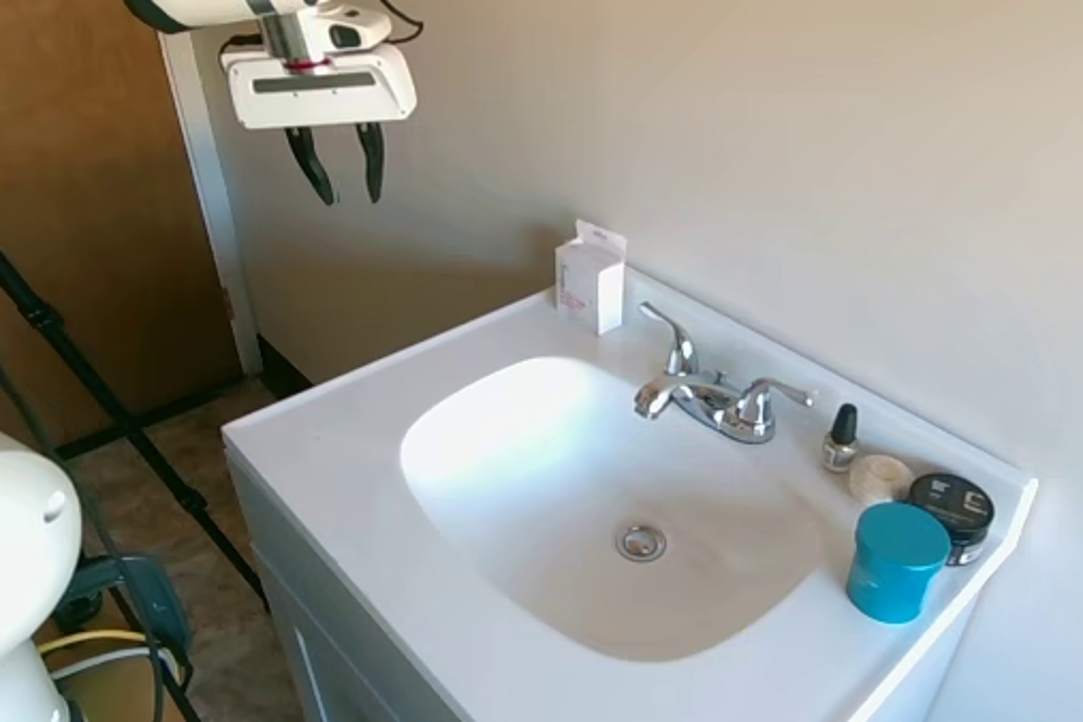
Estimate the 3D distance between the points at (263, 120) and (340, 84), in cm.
10.5
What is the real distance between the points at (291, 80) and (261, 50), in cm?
4.4
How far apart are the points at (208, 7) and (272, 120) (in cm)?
18.8
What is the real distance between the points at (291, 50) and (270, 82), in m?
0.069
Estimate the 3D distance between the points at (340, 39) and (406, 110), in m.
0.093
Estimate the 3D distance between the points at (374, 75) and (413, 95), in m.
0.047
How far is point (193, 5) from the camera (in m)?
0.734
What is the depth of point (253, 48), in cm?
89.1
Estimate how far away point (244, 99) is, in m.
0.910
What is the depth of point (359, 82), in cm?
88.4
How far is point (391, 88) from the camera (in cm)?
87.7
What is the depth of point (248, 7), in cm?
74.9
